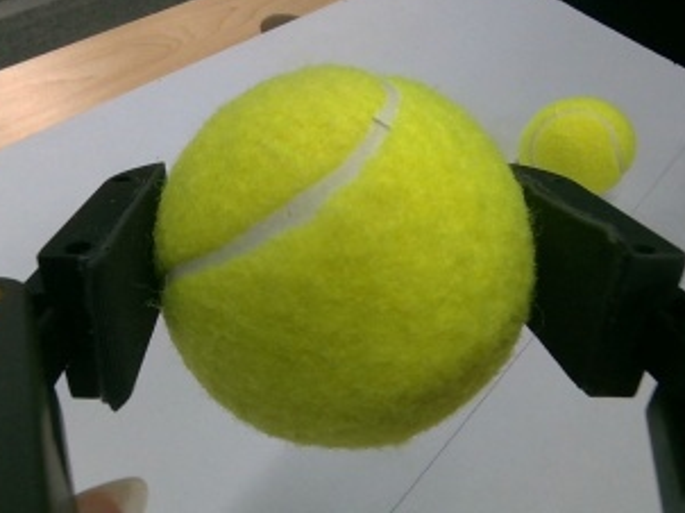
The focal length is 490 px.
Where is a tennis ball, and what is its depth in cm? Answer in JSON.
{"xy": [343, 234], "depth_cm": 7.2}
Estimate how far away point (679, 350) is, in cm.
7.1
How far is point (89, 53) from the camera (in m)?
0.406
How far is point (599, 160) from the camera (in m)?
0.292
